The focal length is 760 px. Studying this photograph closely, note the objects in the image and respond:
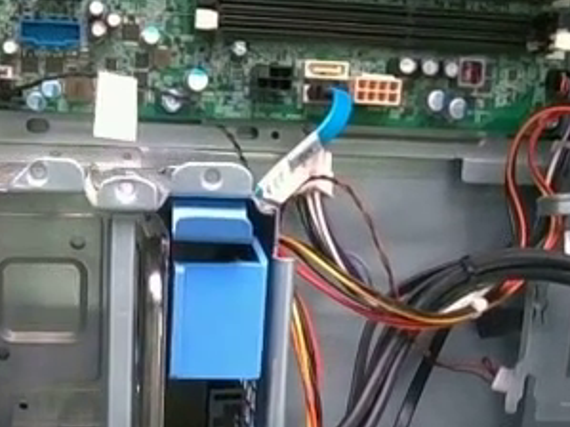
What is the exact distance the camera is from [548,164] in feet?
1.114

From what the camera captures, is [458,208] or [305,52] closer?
[305,52]

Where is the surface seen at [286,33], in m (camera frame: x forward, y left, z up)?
(0.304, 0.000, 0.070)

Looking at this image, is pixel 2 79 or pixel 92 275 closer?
pixel 2 79

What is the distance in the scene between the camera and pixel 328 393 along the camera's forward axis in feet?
1.109

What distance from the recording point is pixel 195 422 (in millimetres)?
174

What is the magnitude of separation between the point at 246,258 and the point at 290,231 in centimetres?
15.0

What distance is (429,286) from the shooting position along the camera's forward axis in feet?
0.960

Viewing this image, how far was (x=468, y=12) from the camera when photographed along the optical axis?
12.58 inches

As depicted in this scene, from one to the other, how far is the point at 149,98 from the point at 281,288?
0.469 ft

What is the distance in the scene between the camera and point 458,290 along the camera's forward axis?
0.961 feet

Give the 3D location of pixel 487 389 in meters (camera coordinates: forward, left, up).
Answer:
(0.364, -0.095, -0.084)

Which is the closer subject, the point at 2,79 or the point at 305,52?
the point at 2,79

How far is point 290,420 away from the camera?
0.327 m

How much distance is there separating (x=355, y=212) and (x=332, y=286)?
4.4 centimetres

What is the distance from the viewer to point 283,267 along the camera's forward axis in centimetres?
17.9

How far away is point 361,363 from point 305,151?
87 millimetres
